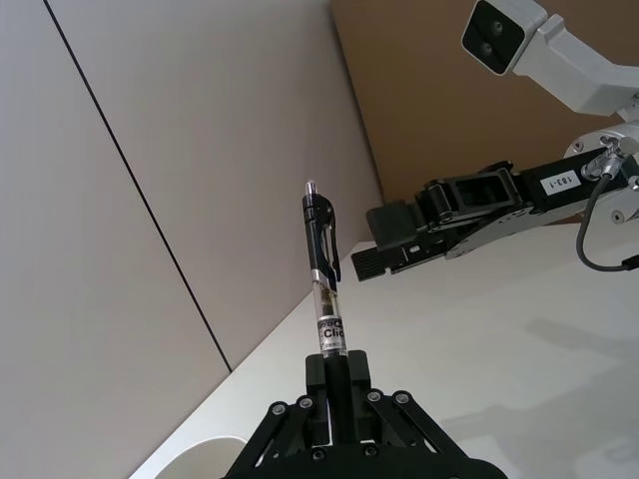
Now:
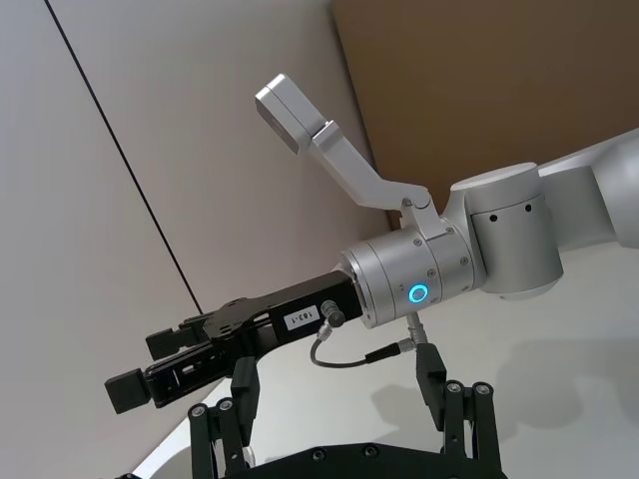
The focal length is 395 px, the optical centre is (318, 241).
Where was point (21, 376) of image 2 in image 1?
[21, 381]
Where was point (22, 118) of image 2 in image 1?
[21, 120]
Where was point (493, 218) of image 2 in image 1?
moved
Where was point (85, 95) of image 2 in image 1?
[84, 97]
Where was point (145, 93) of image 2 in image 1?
[144, 94]
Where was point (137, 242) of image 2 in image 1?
[137, 245]
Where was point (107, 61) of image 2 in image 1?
[106, 63]
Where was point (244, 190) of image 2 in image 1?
[244, 191]
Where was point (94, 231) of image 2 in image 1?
[94, 233]
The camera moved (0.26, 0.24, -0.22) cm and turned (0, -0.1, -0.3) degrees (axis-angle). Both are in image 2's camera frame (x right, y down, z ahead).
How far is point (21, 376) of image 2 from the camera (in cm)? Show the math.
In image 1: (21, 381)
Lens distortion: small
With the camera's turn undone = (21, 381) rotated by (0, 0.1, 0.3) degrees = (21, 379)
Shift in y = 379 − 376 = 3 px, too small to triangulate
Depth ≈ 39.8 cm
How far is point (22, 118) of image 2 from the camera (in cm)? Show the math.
In image 1: (21, 120)
Lens distortion: small
With the camera's turn undone = (21, 120) rotated by (0, 0.1, 0.3) degrees = (23, 119)
Shift in x = 23 − 22 = 1 px, too small to triangulate
Depth ≈ 41.0 cm
